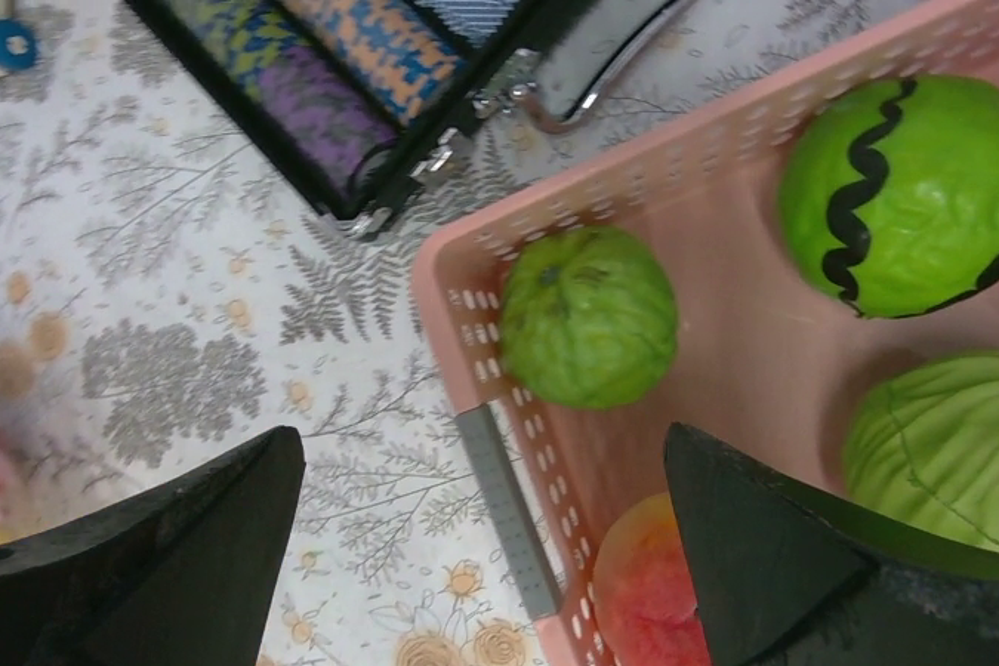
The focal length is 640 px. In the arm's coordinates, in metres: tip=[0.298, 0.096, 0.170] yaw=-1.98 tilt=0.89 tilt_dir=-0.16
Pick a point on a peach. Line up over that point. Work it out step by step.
Peach: pixel (643, 583)
Where the gripper would land: (560, 404)
Offset right in the image ≈ 0.031 m
Offset up in the image ≈ -0.063 m
Image right, in the arm's axes = (cos(yaw), sin(yaw)) = (cos(-1.98), sin(-1.98)) = (-0.398, -0.917)
Image up, in the arm's axes = (-sin(yaw), cos(yaw)) = (0.917, -0.398)
Move = offset right × image right + offset up × image up = 0.031 × (-0.398, -0.917) + (-0.063) × (0.917, -0.398) = (-0.070, -0.003) m
New position = tip + move = (0.298, 0.096) + (-0.070, -0.003) = (0.228, 0.093) m
Length of the move = √((-0.070)² + (-0.003)²) = 0.070 m
Lined up to begin with (within 0.02 m)? 0.070 ≥ 0.02, so no
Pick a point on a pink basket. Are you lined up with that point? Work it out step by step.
Pink basket: pixel (677, 185)
Where the gripper would land: (560, 404)
Offset right in the image ≈ 0.041 m
Offset up in the image ≈ 0.089 m
Image right, in the arm's axes = (cos(yaw), sin(yaw)) = (cos(-1.98), sin(-1.98)) = (-0.398, -0.917)
Image up, in the arm's axes = (-sin(yaw), cos(yaw)) = (0.917, -0.398)
Move = offset right × image right + offset up × image up = 0.041 × (-0.398, -0.917) + 0.089 × (0.917, -0.398) = (0.065, -0.073) m
New position = tip + move = (0.298, 0.096) + (0.065, -0.073) = (0.363, 0.023) m
Length of the move = √(0.065² + (-0.073)²) = 0.098 m
Lined up (within 0.02 m)? 0.098 ≥ 0.02, so no
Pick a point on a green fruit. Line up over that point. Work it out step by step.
Green fruit: pixel (591, 318)
Where the gripper would land: (560, 404)
Offset right in the image ≈ 0.012 m
Offset up in the image ≈ 0.032 m
Image right, in the arm's axes = (cos(yaw), sin(yaw)) = (cos(-1.98), sin(-1.98)) = (-0.398, -0.917)
Image up, in the arm's axes = (-sin(yaw), cos(yaw)) = (0.917, -0.398)
Move = offset right × image right + offset up × image up = 0.012 × (-0.398, -0.917) + 0.032 × (0.917, -0.398) = (0.025, -0.024) m
New position = tip + move = (0.298, 0.096) + (0.025, -0.024) = (0.323, 0.072) m
Length of the move = √(0.025² + (-0.024)²) = 0.035 m
Lined up to begin with (within 0.02 m)? 0.035 ≥ 0.02, so no
